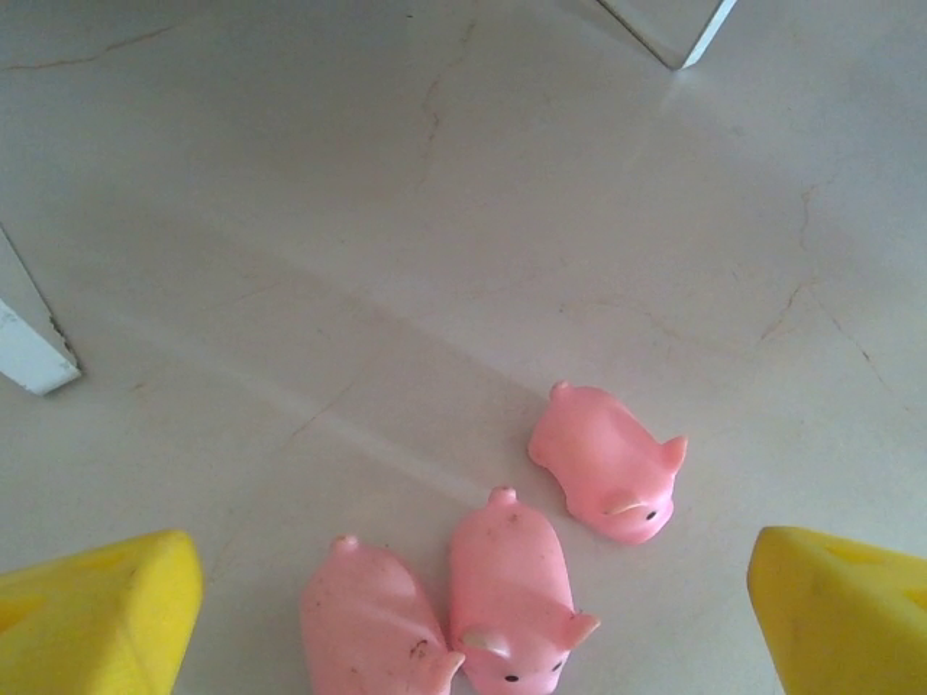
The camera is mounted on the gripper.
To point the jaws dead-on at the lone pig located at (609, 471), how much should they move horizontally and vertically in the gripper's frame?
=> right by 3.6cm / down by 2.2cm
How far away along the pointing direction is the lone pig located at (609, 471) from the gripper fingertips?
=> approximately 5.2cm
